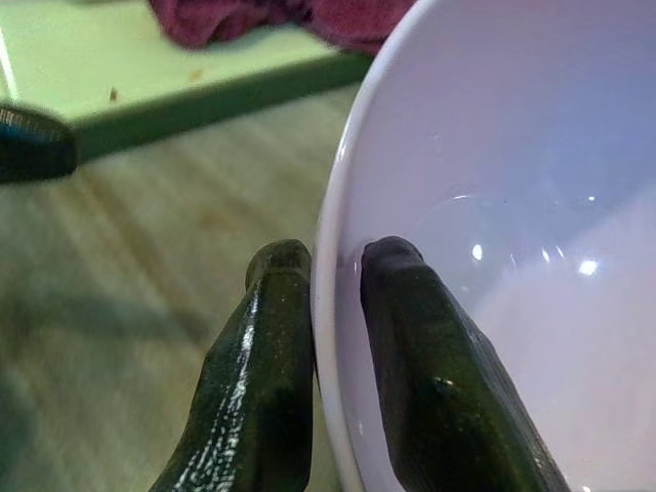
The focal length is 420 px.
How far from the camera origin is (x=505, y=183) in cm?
13.0

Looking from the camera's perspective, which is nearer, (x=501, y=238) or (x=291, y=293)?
(x=291, y=293)

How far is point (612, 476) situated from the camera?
0.115 m

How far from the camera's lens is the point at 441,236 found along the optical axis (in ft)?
0.402

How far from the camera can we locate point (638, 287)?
0.130 metres

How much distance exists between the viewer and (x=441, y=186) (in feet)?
0.394

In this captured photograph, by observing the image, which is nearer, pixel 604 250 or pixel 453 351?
pixel 453 351

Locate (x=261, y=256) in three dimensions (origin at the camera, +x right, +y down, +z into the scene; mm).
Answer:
(-14, 3, 85)

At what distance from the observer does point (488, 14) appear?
3.76 inches

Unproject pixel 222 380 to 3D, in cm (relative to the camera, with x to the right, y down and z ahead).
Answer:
(-1.5, 2.0, 6.0)

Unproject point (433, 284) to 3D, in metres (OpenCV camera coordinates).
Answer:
(0.018, 0.008, 0.072)

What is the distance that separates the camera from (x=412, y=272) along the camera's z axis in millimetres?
74

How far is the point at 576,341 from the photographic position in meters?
0.129

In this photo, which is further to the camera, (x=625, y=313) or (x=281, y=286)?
(x=625, y=313)

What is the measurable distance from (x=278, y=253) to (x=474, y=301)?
72 mm

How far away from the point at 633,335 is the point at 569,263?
0.028 meters

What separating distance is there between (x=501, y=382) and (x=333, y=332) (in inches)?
1.13

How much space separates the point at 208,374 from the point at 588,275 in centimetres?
12.6

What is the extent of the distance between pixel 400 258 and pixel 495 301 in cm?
6.4

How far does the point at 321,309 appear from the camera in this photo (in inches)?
2.96
